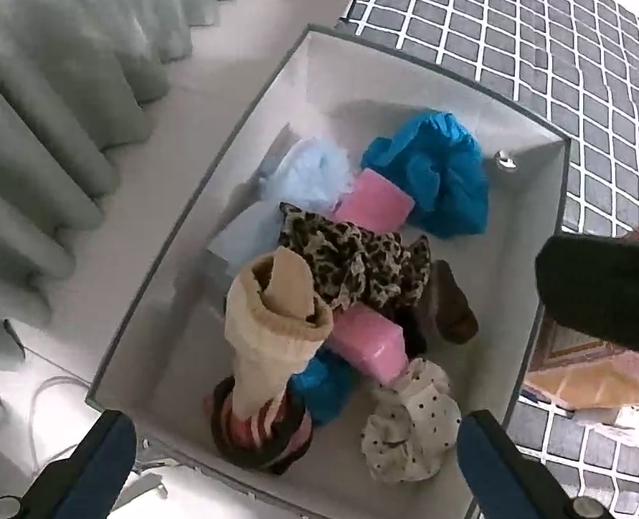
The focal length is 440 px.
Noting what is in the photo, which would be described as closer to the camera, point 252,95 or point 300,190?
point 300,190

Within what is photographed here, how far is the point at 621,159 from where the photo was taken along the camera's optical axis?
397 mm

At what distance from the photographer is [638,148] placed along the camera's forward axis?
0.407 metres

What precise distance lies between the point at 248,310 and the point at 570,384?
219 mm

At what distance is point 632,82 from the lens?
444 mm

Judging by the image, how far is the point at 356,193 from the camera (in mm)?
312

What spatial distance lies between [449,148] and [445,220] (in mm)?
53

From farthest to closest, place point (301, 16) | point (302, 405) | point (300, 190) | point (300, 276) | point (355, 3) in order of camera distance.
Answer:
point (301, 16) → point (355, 3) → point (300, 190) → point (302, 405) → point (300, 276)

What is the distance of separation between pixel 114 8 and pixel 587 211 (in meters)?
0.853

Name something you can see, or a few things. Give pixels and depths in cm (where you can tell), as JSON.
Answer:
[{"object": "polka-dot scrunchie", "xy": [410, 418]}, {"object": "grey fabric storage box", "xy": [177, 267], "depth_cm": 24.3}, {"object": "leopard-print cloth", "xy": [356, 256], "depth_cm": 22.9}, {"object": "cream sock", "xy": [270, 339], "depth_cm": 19.5}, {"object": "pale blue puff", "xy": [313, 174], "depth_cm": 30.1}, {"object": "blue cloth", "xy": [439, 174], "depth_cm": 30.6}]

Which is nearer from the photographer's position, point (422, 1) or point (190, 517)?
point (422, 1)

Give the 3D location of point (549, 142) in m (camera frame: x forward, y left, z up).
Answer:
(0.283, -0.168, 0.088)

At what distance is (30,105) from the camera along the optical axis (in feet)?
1.910

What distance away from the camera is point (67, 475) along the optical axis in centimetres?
7.3

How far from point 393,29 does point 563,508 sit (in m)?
0.454

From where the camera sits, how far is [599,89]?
0.423 m

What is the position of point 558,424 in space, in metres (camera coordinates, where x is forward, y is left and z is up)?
(0.303, -0.197, -0.129)

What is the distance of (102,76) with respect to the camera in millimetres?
736
